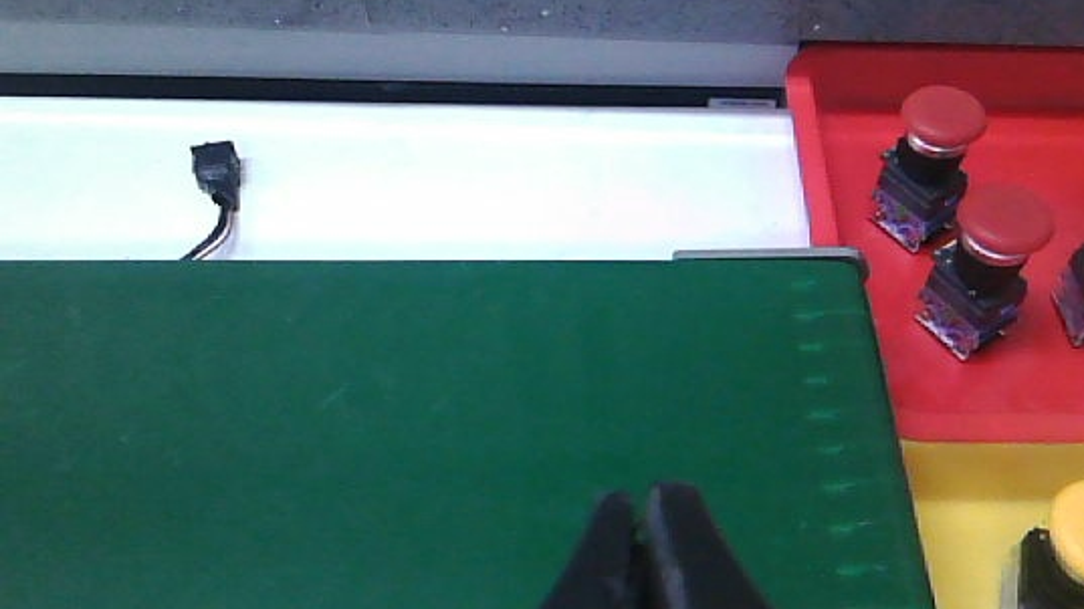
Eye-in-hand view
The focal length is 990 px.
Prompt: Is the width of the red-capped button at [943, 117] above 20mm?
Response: Yes

